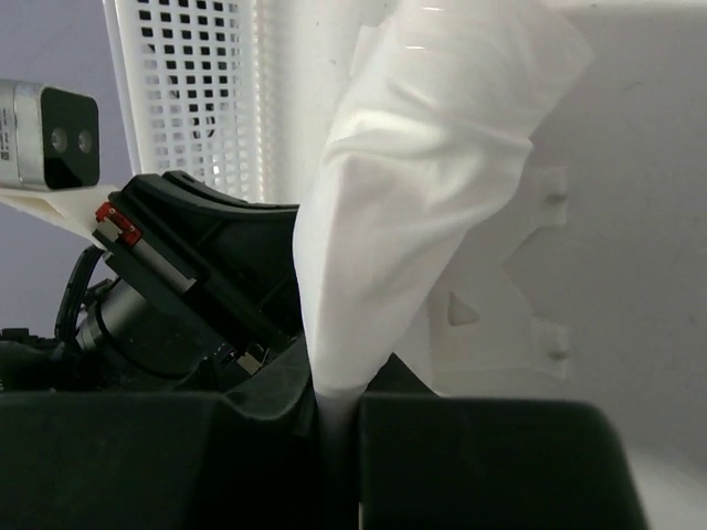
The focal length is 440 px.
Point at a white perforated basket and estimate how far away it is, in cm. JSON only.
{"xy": [185, 54], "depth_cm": 32.4}
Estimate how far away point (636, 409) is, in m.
0.128
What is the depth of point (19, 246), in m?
0.590
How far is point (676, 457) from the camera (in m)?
0.120
